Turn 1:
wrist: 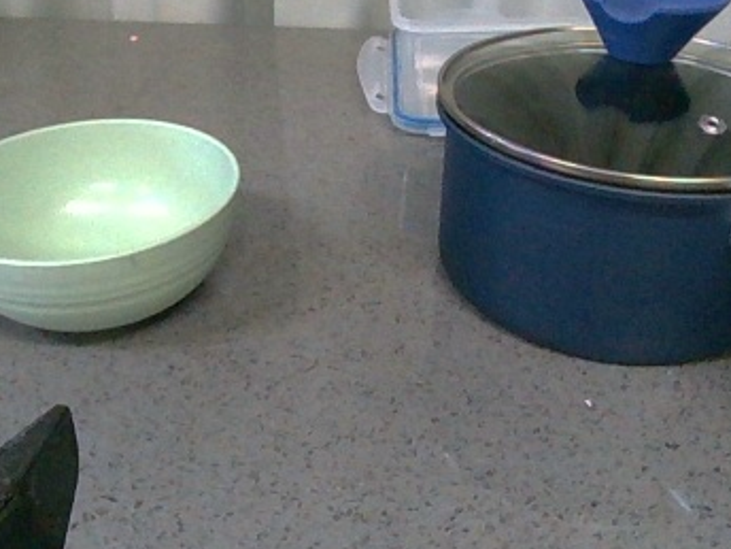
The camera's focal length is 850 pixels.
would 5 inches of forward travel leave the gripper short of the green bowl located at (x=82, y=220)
Yes.

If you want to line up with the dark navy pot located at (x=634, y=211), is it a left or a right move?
Right.

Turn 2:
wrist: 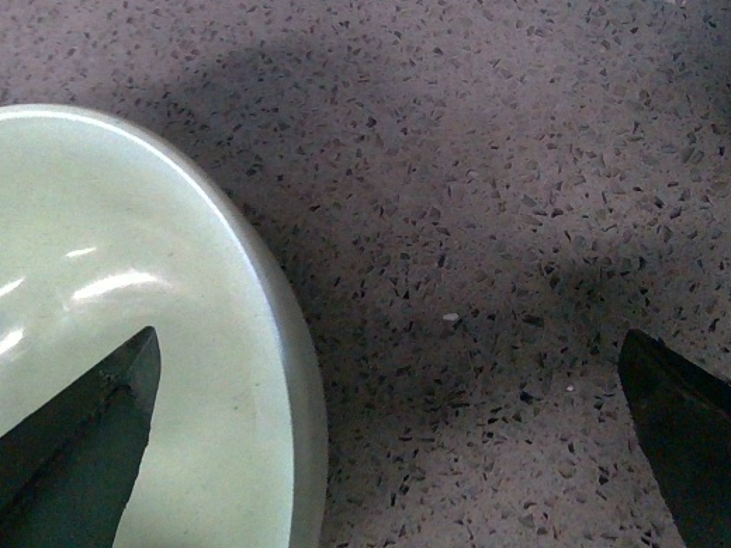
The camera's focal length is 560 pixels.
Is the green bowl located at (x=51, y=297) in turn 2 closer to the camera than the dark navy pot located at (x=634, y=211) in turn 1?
Yes.

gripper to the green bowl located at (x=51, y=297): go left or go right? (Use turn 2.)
Left.

